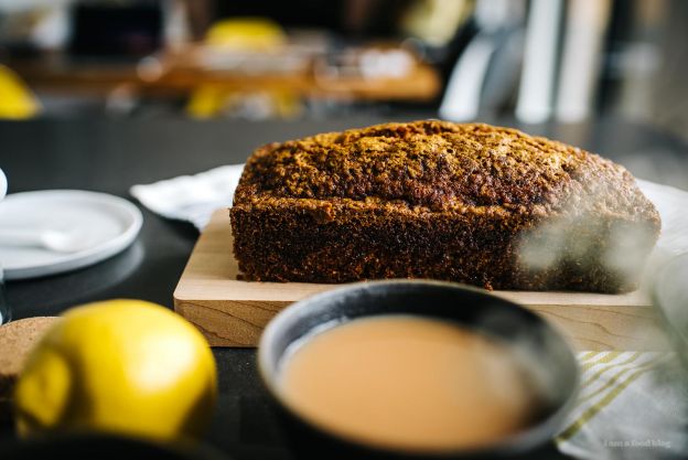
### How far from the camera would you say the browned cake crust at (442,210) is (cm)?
The browned cake crust at (442,210) sits about 46.1 cm away.

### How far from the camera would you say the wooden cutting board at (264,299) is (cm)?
The wooden cutting board at (264,299) sits about 45.3 cm away.

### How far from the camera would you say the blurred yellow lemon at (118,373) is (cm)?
The blurred yellow lemon at (118,373) sits about 34.3 cm away.

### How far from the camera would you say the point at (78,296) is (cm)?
The point at (78,296) sits about 48.1 cm away.

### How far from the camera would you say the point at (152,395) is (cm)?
The point at (152,395) sits about 34.6 cm away.

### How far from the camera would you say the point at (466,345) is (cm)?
The point at (466,345) sits about 37.7 cm away.

